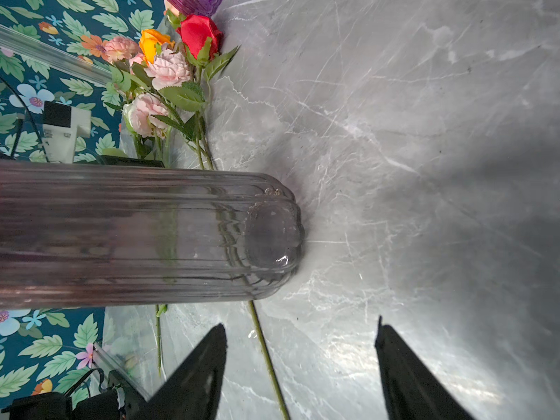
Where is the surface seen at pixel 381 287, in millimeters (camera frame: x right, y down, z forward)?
(68, 48, 153)

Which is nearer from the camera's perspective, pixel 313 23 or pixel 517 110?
pixel 517 110

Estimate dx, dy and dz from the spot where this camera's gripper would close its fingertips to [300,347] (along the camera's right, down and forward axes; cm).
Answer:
(1.1, 5.9, 10.2)

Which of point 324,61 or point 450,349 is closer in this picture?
point 450,349

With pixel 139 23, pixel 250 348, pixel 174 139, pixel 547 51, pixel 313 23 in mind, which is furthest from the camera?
pixel 139 23

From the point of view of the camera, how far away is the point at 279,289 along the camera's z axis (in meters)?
0.219

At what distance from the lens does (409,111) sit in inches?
5.81

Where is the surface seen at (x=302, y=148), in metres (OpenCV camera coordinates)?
(0.022, -0.053, 0.212)

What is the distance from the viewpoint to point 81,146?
2.452 ft

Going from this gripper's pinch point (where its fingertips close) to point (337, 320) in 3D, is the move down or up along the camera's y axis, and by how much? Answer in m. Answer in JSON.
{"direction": "down", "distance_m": 0.029}

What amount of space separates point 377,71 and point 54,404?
613mm

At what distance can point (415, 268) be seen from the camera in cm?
13.8

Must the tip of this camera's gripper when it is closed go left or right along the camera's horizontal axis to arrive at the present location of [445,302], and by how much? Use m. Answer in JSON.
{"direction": "right", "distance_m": 0.086}

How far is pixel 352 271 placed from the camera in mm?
168

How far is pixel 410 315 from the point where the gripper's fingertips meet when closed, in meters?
0.085

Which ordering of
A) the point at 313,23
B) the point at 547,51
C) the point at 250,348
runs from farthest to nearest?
the point at 250,348
the point at 313,23
the point at 547,51

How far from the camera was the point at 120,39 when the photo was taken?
54.4 cm

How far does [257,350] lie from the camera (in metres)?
0.235

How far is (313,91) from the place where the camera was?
0.686 ft

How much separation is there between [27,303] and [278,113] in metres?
0.213

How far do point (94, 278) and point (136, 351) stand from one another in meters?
0.446

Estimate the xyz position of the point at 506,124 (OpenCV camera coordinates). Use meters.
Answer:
(0.118, -0.042, 0.112)

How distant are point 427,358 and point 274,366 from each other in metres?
0.133

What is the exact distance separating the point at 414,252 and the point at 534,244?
5.4 cm

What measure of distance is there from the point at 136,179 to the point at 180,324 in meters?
0.281

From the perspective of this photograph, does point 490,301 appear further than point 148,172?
No

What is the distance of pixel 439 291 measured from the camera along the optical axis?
12.9cm
